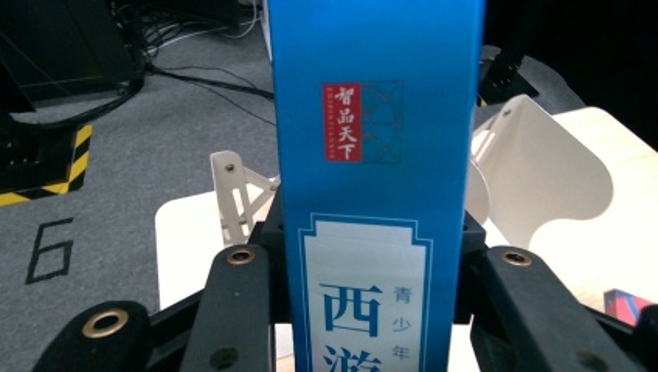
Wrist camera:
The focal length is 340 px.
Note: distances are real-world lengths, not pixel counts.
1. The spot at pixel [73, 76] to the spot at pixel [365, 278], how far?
They're about 1732mm apart.
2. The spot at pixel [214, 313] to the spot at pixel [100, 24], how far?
They're about 1608mm apart.
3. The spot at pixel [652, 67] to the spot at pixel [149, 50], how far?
They're about 2100mm apart.
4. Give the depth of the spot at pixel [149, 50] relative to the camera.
I'd say 1698mm.
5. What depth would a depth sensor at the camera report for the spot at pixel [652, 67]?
Somewhere near 1134mm.
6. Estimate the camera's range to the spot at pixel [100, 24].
About 1268mm from the camera.
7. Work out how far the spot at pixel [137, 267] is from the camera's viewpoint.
The camera is 1039mm from the spot at pixel [137, 267].
